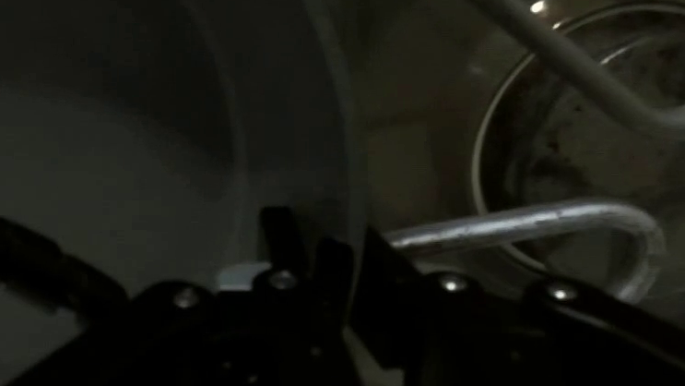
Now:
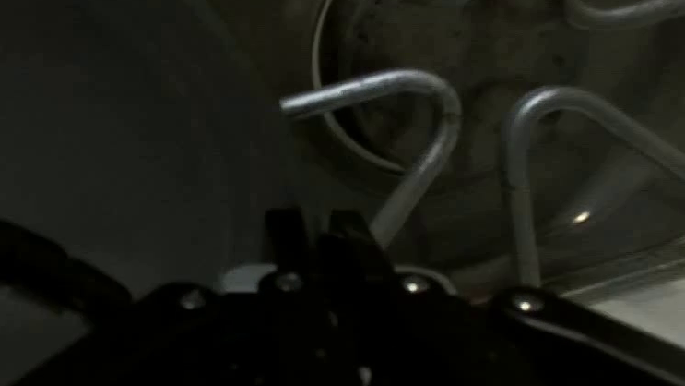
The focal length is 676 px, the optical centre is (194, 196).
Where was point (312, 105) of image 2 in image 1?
[498, 236]
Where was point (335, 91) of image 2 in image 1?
[527, 222]
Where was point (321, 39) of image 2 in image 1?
[488, 130]
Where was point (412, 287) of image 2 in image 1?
on the gripper
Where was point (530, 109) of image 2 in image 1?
out of view
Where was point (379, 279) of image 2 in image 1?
on the gripper
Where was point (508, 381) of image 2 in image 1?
on the gripper
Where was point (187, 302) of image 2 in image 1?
on the gripper
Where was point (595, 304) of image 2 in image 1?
out of view
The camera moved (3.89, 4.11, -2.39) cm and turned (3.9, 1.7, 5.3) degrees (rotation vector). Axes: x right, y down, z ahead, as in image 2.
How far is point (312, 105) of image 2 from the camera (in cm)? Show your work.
In image 1: (498, 236)
Lens distortion: small
Without the rotation = (498, 236) rotated by (-3.9, -1.7, -5.3) degrees = (480, 254)
Disparity in x = 480 - 312 = 168 px
Pixels from centre = 480 - 194 = 286 px
Depth = (focal length * move right - pixels from centre * move ahead) / disparity = (676 * 3.89 - 286 * (-2.39)) / 168 = (2629.64 - (-683.54)) / 168 = 3313.18 / 168 = 19.7 cm
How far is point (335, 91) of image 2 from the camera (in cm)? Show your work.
In image 1: (527, 222)
Lens distortion: small
Without the rotation = (527, 222) rotated by (-3.9, -1.7, -5.3) degrees = (507, 238)
Disparity in x = 507 - 335 = 172 px
Pixels from centre = 507 - 194 = 313 px
Depth = (focal length * move right - pixels from centre * move ahead) / disparity = (676 * 3.89 - 313 * (-2.39)) / 172 = (2629.64 - (-748.07)) / 172 = 3377.71 / 172 = 19.6 cm
